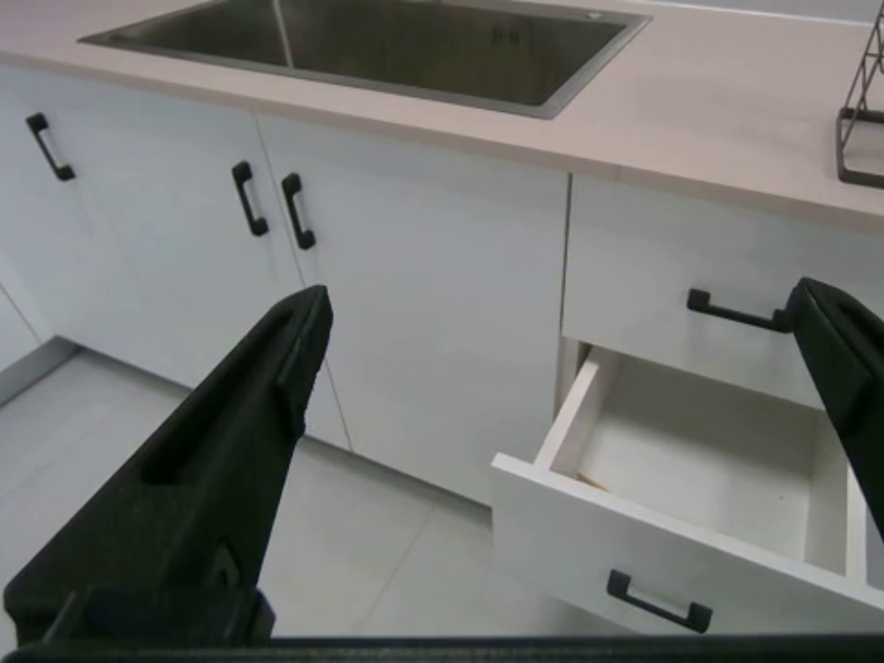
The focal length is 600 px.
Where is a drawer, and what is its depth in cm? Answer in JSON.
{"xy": [684, 503], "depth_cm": 74.2}
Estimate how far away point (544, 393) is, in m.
0.775
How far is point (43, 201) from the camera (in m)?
0.961
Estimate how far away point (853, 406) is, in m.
0.107
